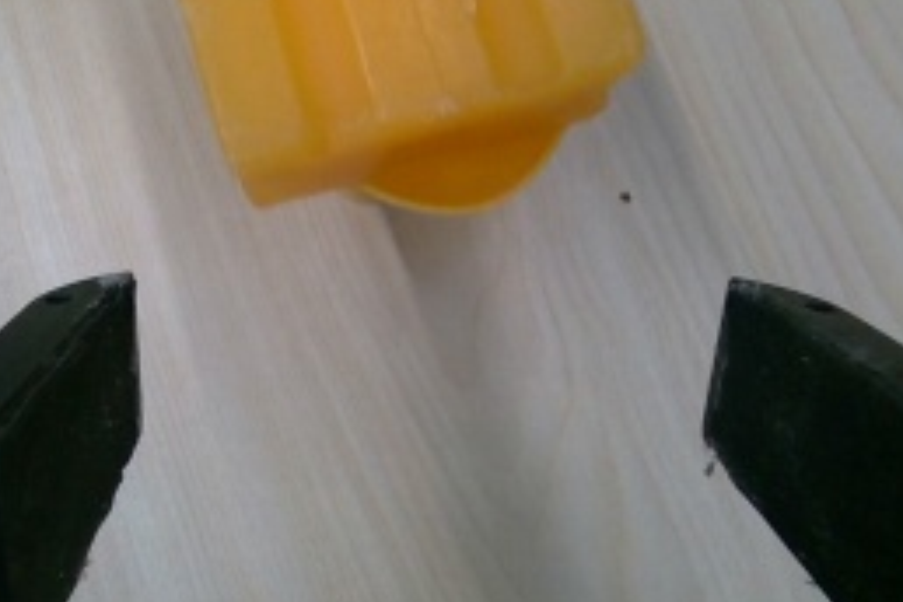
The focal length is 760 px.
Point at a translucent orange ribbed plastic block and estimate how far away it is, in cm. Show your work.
Pixel: (414, 22)
Edges: (190, 24), (635, 24)
Size in the image = 635 - 190 = 445 px
True size ~ 7.0 cm
Distance from the camera = focal length * true size / size in the image = 760 * 7.0 / 445 = 12.0 cm
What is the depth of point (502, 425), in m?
0.19
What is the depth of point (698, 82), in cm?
20.5
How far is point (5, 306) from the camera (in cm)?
20.5
